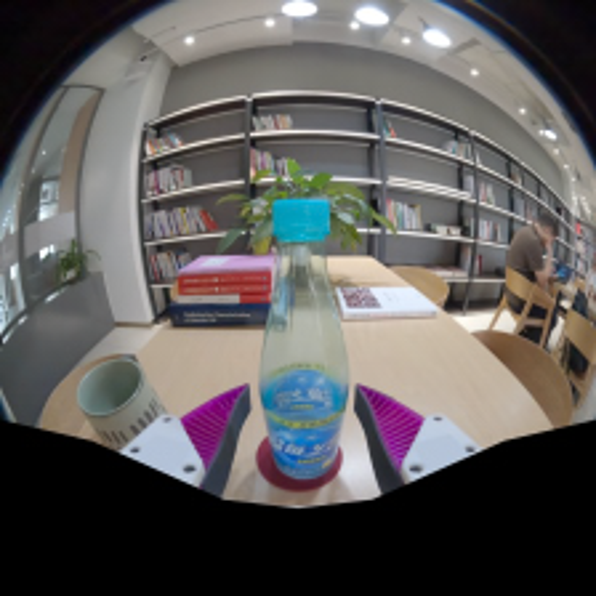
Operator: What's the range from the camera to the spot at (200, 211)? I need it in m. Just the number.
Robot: 1.80
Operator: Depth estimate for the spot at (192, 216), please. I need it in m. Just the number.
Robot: 1.80
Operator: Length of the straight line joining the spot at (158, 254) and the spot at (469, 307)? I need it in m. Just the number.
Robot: 3.46
